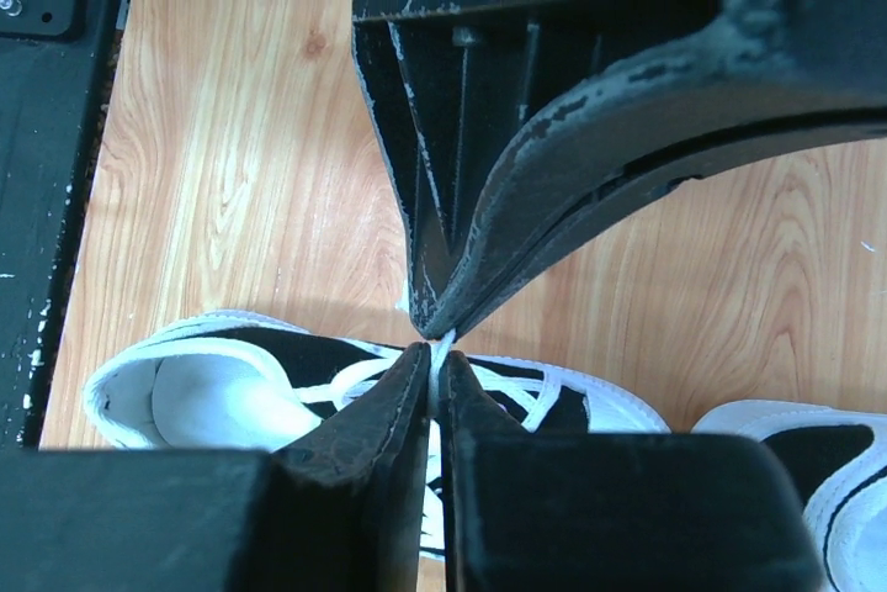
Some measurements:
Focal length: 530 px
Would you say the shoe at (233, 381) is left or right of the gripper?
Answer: left
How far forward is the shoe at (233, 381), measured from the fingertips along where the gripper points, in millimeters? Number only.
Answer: 39
